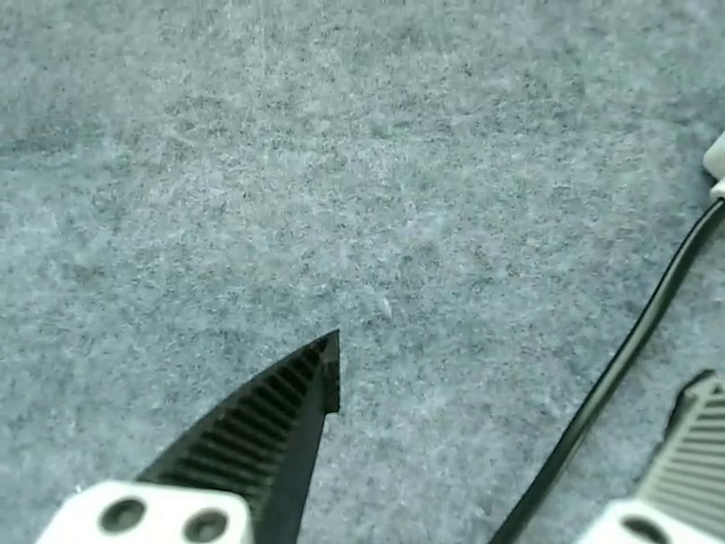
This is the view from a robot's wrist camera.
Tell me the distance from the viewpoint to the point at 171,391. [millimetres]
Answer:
161 mm
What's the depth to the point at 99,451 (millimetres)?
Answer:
160 mm
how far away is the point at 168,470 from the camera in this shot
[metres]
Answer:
0.082 m
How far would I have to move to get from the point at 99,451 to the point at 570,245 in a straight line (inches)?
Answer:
6.3 in
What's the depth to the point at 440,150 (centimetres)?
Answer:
16.4 cm
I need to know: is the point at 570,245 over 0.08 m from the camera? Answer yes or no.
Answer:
yes
